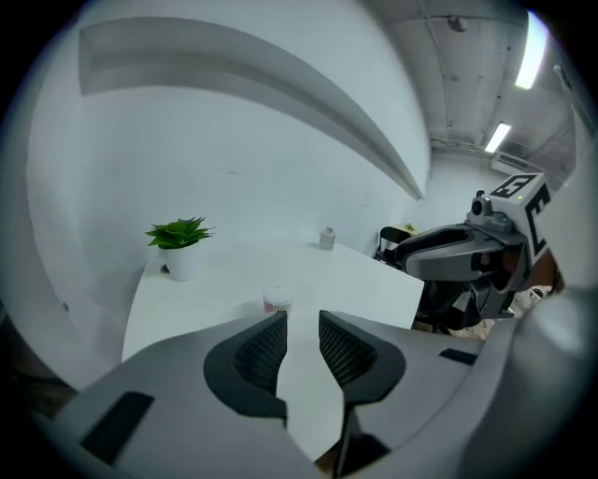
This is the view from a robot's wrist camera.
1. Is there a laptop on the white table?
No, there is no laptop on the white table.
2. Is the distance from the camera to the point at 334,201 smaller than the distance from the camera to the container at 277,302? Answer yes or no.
no
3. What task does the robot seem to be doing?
Reaching for a small object on the table
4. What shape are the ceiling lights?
The ceiling lights are long, narrow rectangles.
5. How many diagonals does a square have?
A square has two diagonals.
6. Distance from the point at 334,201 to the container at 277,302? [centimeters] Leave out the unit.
78.5
